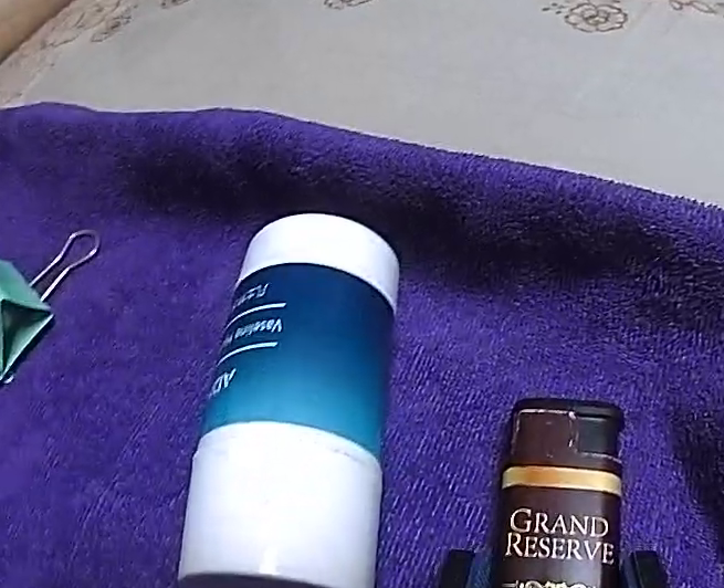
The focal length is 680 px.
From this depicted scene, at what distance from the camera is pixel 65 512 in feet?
0.505

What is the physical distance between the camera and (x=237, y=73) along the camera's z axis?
26.9 cm

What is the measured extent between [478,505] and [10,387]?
0.474ft

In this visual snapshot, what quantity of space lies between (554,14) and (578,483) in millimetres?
199

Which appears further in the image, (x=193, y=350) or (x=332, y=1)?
(x=332, y=1)

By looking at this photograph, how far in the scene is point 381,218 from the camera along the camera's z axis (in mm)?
159

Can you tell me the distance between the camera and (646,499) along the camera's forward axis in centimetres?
11.9

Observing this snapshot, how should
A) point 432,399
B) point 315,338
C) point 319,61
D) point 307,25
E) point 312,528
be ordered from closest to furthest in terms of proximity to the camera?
point 312,528, point 315,338, point 432,399, point 319,61, point 307,25

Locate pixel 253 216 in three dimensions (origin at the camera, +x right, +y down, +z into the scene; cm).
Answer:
(-3.0, -2.1, 18.4)

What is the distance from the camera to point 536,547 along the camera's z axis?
11.0 centimetres

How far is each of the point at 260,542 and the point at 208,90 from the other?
0.693 ft

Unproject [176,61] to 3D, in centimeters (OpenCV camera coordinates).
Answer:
(-8.9, -10.6, 29.3)

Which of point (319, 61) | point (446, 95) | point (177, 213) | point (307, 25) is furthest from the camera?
point (307, 25)

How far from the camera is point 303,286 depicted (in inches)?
5.09

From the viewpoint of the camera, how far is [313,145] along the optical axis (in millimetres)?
163

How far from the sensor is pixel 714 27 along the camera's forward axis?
0.738ft

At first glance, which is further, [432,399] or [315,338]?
[432,399]

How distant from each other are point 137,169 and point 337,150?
7.5cm

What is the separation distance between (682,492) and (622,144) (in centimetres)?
11.4

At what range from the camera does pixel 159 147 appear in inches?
7.50

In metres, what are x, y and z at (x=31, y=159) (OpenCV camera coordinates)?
(-0.122, -0.051, 0.223)

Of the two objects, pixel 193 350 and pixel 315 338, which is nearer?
pixel 315 338
